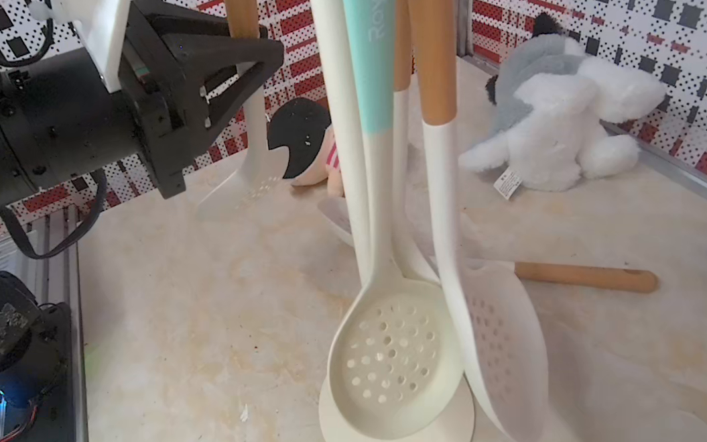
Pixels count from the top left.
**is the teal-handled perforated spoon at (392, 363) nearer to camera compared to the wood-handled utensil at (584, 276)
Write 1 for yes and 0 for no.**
1

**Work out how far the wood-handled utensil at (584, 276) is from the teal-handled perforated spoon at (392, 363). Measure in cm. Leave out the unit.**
27.4

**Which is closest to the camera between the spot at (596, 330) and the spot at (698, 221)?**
spot at (596, 330)

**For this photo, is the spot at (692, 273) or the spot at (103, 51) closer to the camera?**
spot at (103, 51)

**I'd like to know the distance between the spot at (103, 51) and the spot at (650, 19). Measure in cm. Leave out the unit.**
63.8

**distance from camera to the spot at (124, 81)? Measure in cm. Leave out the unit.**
21.1

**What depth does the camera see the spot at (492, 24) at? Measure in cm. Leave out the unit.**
82.9

